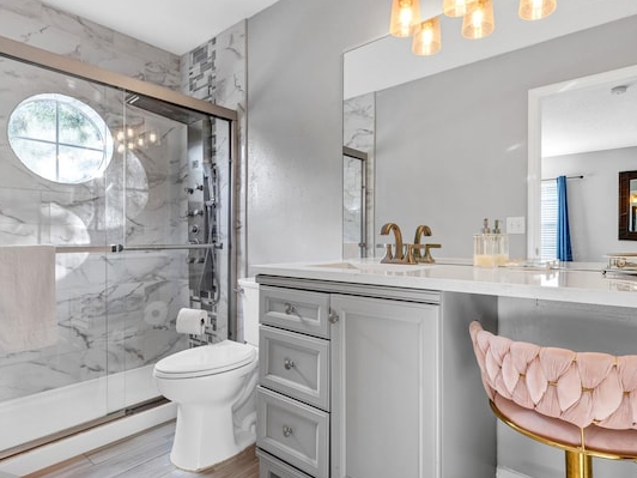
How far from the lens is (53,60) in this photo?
192 cm

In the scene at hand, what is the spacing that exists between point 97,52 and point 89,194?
1.08 metres

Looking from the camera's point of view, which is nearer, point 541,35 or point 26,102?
point 541,35

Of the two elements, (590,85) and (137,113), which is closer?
(590,85)

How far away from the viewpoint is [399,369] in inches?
47.0

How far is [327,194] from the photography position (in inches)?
85.4

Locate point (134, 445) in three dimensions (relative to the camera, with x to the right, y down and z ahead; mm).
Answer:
(-944, 1061, 2058)

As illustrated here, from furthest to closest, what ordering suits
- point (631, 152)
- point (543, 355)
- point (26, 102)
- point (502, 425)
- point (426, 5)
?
point (26, 102), point (426, 5), point (502, 425), point (631, 152), point (543, 355)

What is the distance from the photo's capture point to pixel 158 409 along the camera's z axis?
2.28 metres

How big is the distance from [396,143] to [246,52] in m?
1.43

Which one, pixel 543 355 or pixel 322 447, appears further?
pixel 322 447

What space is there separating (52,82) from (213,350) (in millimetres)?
1642

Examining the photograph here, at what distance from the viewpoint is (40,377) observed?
226 cm

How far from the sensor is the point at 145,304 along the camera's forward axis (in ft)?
8.33

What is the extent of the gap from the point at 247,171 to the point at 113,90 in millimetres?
882

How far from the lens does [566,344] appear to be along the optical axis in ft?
4.41

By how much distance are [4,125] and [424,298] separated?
233cm

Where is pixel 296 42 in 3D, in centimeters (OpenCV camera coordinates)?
(-13, -116, 234)

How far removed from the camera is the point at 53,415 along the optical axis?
6.88 feet

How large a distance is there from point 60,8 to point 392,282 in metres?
2.77

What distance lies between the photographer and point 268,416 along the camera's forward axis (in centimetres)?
157

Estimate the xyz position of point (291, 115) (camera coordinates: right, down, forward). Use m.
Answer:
(-0.16, -0.74, 2.37)

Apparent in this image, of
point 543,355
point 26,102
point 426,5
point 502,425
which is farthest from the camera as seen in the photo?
point 26,102
